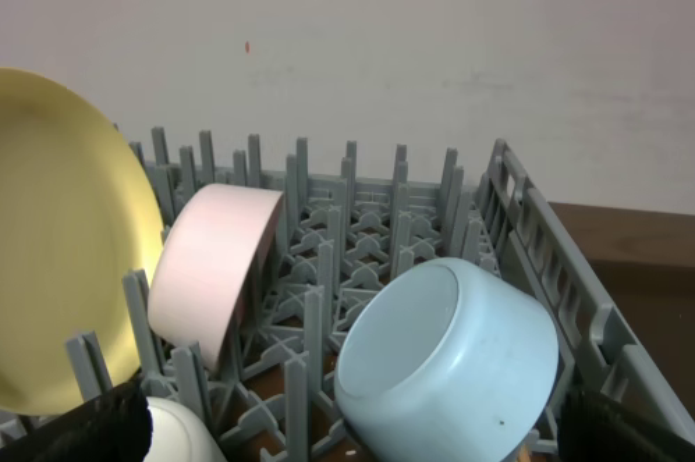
L/R of the glossy yellow plate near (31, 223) w.r.t. gripper - left
the glossy yellow plate depth along approach from fingertips - 6.5 inches
